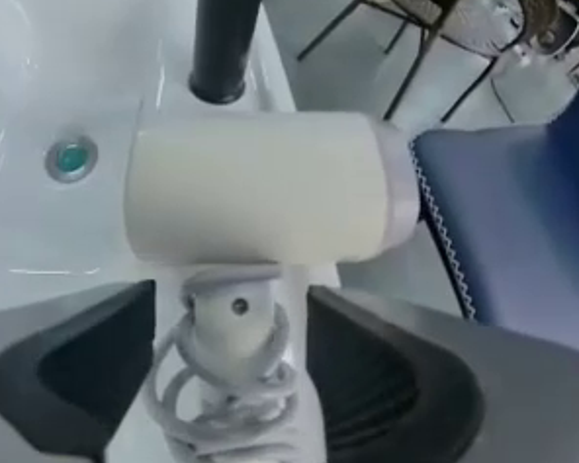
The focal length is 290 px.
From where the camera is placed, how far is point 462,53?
1.404 m

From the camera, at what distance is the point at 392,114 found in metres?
0.789

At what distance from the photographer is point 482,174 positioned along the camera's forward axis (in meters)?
0.378

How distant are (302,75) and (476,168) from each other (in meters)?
0.816

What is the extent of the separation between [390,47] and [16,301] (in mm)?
1445

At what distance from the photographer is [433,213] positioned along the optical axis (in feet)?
1.061

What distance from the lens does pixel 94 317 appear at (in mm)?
66

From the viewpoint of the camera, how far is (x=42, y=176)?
250 millimetres

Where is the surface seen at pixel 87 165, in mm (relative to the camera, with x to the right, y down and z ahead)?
(-222, -63, 271)

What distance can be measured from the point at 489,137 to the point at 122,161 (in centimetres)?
52.1

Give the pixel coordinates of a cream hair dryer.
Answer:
[268, 198]

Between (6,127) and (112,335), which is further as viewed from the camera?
(6,127)

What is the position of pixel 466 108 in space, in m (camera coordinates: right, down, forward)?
(0.844, -0.512, 1.225)

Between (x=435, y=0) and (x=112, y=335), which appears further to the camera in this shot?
(x=435, y=0)

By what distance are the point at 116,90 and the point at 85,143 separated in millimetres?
84

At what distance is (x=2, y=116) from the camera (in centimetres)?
23.0

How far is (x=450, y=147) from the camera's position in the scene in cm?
36.9

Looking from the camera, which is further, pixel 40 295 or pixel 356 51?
pixel 356 51
